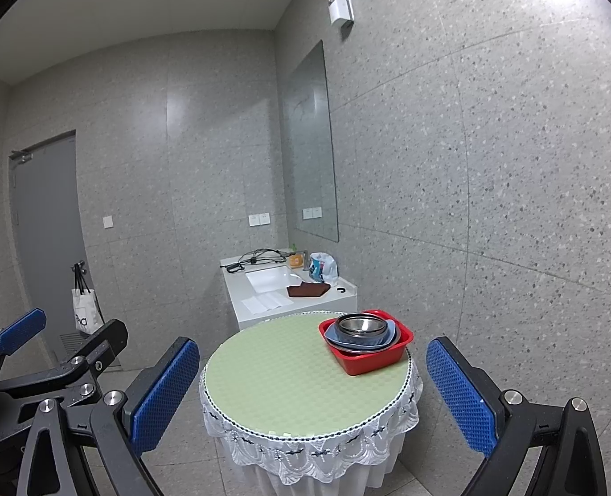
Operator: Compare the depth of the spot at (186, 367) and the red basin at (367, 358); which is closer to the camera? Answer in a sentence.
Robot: Of the spot at (186, 367) and the red basin at (367, 358), nearest the camera position is the spot at (186, 367).
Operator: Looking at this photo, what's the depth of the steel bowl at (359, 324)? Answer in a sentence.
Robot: The camera sees the steel bowl at (359, 324) at a depth of 677 millimeters.
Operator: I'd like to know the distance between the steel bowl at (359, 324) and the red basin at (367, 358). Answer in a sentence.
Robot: The vector from the steel bowl at (359, 324) to the red basin at (367, 358) has a length of 102 millimeters.
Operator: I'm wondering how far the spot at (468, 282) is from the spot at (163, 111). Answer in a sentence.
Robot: The spot at (163, 111) and the spot at (468, 282) sit about 2362 millimeters from each other.
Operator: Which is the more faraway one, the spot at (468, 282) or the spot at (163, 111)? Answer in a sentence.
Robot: Between the spot at (468, 282) and the spot at (163, 111), the object deeper in the scene is the spot at (163, 111).
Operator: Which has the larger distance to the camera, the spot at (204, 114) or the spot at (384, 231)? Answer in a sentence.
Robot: Looking at the spot at (204, 114) and the spot at (384, 231), the one further back is the spot at (204, 114).
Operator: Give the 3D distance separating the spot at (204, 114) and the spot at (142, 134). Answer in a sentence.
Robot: The vector from the spot at (204, 114) to the spot at (142, 134) has a length of 549 millimeters.
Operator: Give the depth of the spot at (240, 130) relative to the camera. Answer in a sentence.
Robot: The spot at (240, 130) is at a depth of 2106 millimeters.
